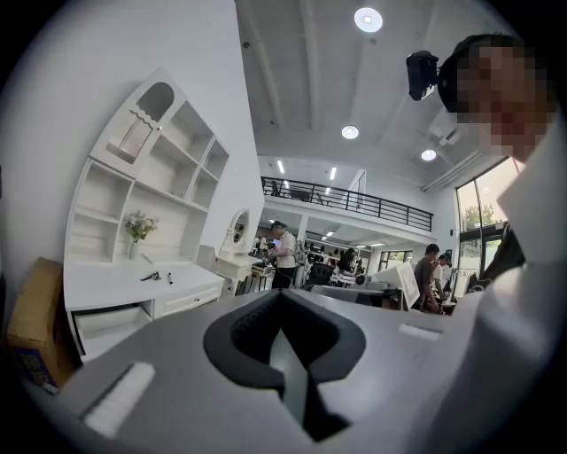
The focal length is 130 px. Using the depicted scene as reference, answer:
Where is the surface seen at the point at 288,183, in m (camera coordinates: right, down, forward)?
(0.314, -1.570, 5.039)

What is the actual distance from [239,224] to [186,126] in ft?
5.59

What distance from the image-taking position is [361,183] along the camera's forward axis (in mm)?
4906

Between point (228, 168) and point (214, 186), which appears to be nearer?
point (214, 186)

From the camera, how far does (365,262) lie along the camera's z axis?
6472 mm

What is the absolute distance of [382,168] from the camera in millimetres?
4165

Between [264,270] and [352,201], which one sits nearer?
[264,270]

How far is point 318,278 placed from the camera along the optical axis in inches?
108.96

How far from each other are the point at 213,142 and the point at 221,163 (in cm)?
23.8

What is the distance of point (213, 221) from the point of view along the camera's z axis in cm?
160.5

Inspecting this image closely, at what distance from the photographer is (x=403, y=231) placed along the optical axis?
149.73 inches

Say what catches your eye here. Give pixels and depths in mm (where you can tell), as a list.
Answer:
- pen (169, 277): 652 mm
- open drawer (107, 324)

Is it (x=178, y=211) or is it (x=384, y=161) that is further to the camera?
(x=384, y=161)

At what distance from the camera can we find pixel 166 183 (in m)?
0.89

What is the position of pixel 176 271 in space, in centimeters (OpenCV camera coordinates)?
(-74.0, 33.9, 79.1)

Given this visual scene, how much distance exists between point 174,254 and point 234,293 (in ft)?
3.02

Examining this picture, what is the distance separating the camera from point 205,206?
45.97 inches

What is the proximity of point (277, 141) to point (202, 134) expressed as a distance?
4681mm
